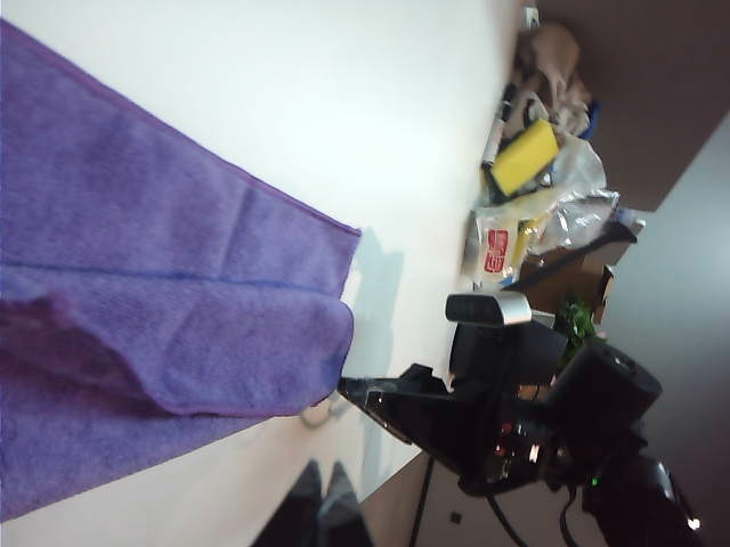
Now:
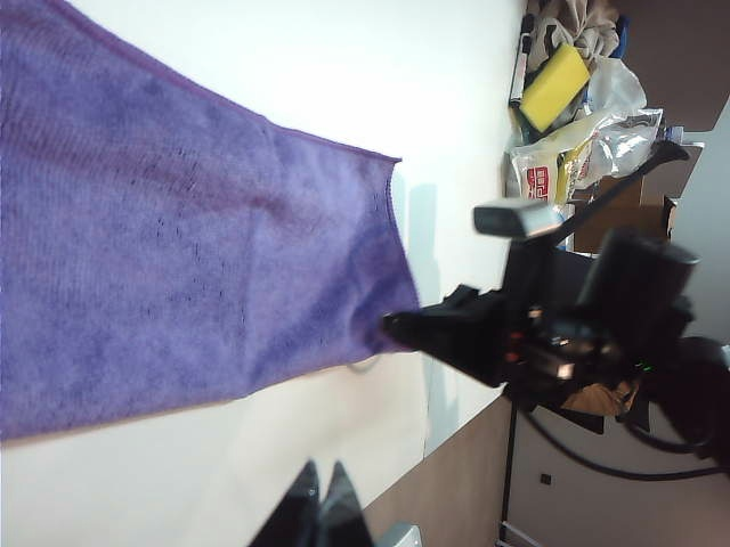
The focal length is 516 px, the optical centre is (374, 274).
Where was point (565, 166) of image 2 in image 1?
[524, 233]
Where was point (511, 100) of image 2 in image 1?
[483, 162]
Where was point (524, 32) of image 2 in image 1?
[504, 100]
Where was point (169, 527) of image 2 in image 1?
out of view
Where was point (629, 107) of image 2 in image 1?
[589, 186]
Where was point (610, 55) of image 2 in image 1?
[580, 135]
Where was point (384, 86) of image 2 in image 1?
[373, 141]
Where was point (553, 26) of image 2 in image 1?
[532, 100]
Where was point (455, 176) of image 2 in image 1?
[423, 230]
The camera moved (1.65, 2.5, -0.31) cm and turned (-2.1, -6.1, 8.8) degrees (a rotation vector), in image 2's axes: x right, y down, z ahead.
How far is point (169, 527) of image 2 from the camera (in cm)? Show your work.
Same point in image 1: out of view, so can't triangulate
Depth by eye: about 24.5 cm
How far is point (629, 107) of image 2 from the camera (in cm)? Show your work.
Same point in image 1: (589, 186)
Lens distortion: small
Corrected for the turn = (589, 186) rotated by (2.1, 6.1, -8.8) degrees = (640, 123)
Parallax in y = 123 - 107 = 16 px
Pixels from centre = 123 - 274 = -151 px
Depth = (focal length * move down - pixels from centre * move ahead) / parallax = (516 * 2.5 - (-151) * (-0.31)) / 16 = (1290 - 46.81) / 16 = 1243.19 / 16 = 77.7 cm
